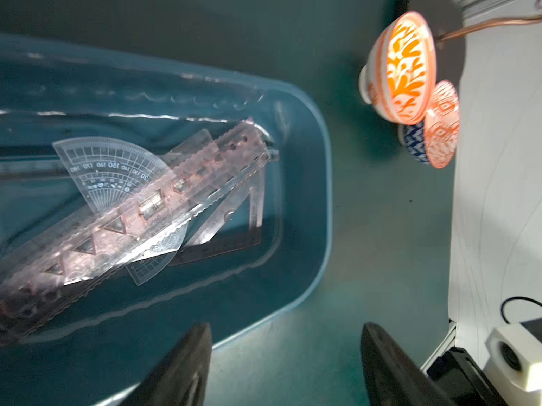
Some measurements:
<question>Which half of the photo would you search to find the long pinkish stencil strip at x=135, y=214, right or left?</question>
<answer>left</answer>
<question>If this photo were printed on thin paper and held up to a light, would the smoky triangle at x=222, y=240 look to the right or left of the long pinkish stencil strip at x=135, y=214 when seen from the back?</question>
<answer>left</answer>
